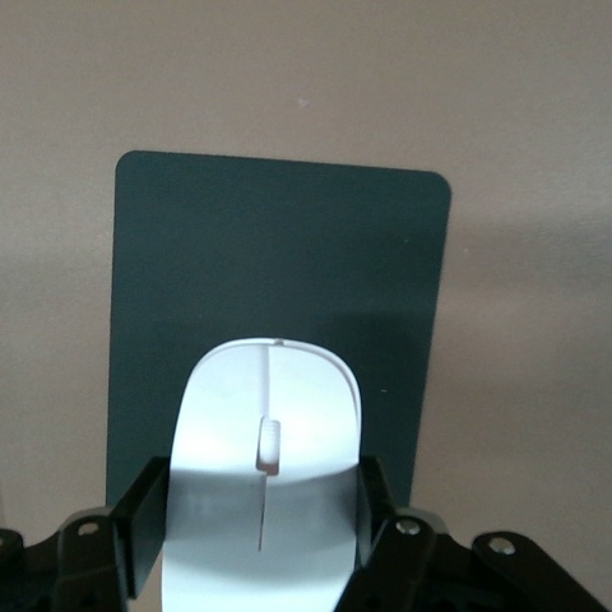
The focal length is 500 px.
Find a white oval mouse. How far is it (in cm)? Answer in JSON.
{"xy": [262, 491], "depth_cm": 14.8}
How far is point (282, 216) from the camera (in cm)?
23.8
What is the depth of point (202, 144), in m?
0.238
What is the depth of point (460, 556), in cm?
11.1
